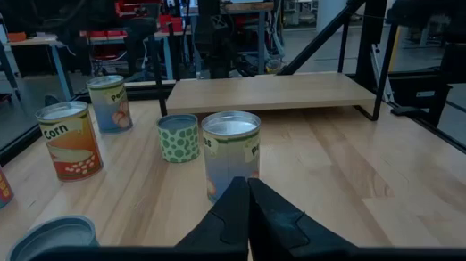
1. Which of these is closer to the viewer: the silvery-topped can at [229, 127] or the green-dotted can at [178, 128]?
The silvery-topped can
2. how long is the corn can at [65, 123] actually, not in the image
4.5 in
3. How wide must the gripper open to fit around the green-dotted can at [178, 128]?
2.3 in
